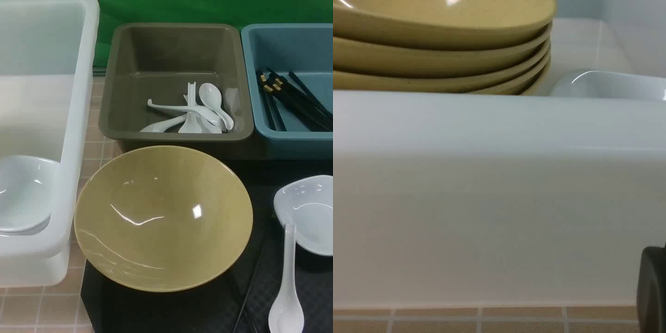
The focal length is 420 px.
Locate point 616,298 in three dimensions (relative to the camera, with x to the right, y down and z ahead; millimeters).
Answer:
(72, 80, 251)

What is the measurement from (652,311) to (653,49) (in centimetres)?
40.3

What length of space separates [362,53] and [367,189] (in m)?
0.084

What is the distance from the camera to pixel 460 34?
0.722 feet

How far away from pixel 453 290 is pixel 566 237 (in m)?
0.080

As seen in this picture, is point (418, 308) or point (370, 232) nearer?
point (370, 232)

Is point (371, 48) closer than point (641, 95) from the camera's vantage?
Yes

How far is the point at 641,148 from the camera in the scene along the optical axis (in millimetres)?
154

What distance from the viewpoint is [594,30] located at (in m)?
0.563

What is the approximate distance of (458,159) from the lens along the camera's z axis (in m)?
0.153

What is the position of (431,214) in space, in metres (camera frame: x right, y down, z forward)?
(-0.029, 0.021, 0.179)

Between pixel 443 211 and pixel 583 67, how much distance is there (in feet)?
1.164

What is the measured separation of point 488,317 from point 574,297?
0.053 m

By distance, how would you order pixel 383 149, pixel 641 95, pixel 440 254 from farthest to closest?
pixel 641 95 > pixel 440 254 > pixel 383 149

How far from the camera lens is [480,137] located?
6.02 inches

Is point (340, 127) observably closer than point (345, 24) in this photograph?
Yes

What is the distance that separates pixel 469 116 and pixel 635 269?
0.129 metres

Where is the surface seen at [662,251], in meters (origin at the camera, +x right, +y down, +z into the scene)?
(0.043, 0.022, 0.109)

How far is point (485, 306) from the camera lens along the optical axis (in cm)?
25.5

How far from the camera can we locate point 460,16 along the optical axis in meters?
0.341

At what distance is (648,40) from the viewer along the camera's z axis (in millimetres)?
458

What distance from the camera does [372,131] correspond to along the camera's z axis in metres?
0.152

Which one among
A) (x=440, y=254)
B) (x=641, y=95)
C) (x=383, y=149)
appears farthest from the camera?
(x=641, y=95)
